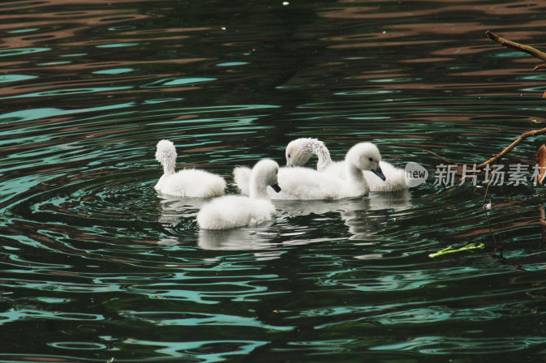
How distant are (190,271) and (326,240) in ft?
4.83

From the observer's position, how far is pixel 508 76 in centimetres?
2423

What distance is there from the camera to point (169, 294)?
40.3 ft

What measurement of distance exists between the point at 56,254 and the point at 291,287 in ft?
7.39

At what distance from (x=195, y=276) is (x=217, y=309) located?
89 centimetres

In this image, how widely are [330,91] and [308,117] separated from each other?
6.35 feet

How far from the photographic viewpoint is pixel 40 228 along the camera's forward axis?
592 inches

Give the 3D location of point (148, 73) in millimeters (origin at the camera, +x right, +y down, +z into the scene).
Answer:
(-1698, -1472, 27000)

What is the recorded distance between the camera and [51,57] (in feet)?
95.9

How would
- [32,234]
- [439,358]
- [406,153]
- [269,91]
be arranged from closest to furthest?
1. [439,358]
2. [32,234]
3. [406,153]
4. [269,91]

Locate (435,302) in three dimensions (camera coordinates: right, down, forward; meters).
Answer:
(0.95, 0.71, 11.70)

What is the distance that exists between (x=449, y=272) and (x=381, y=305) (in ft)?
3.40

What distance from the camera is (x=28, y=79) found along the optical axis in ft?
88.4

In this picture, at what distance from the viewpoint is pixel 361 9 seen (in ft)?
110

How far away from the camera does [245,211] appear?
15.1m

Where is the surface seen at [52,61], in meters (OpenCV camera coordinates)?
(-3.19, -1.73, 28.72)

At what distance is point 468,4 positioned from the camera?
33169 millimetres

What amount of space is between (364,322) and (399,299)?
59 cm

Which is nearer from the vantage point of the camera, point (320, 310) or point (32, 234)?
point (320, 310)

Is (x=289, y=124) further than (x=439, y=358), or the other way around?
(x=289, y=124)

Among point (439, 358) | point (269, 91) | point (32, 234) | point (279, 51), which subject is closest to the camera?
point (439, 358)

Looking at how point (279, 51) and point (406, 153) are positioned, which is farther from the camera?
point (279, 51)

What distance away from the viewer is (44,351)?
1114 centimetres
